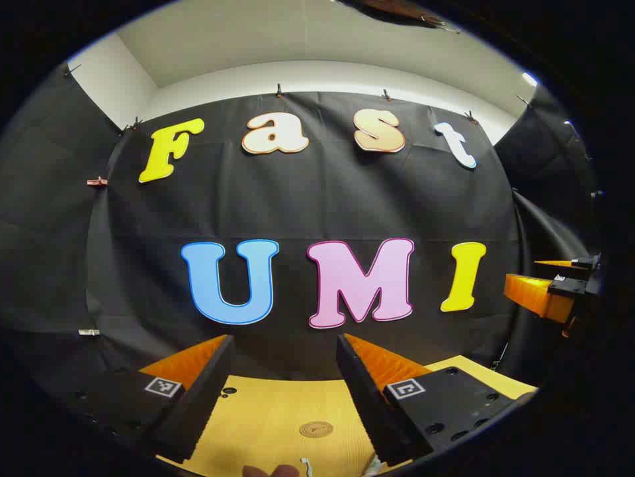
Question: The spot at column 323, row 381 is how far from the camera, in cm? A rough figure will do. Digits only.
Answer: 66

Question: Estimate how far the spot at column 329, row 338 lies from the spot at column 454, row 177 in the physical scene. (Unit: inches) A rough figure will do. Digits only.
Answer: 34

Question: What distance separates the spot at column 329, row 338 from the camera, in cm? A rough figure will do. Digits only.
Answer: 66

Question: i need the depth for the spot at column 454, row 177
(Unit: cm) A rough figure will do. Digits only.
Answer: 72

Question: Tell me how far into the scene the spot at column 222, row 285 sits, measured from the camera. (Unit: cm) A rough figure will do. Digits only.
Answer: 62

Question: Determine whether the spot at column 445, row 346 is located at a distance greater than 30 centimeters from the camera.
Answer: Yes.

